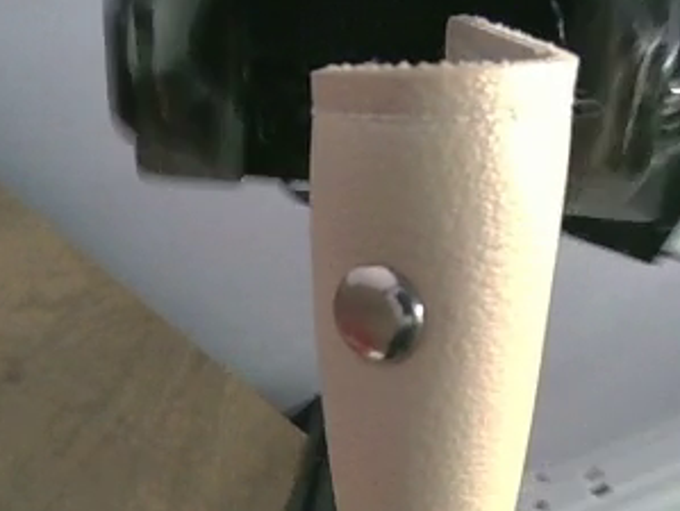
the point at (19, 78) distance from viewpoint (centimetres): 69
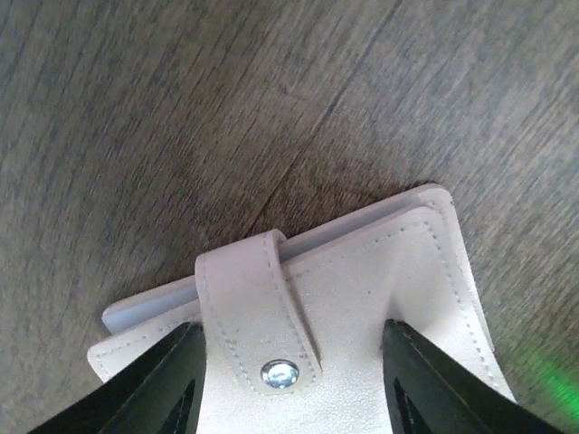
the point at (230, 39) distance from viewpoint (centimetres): 7
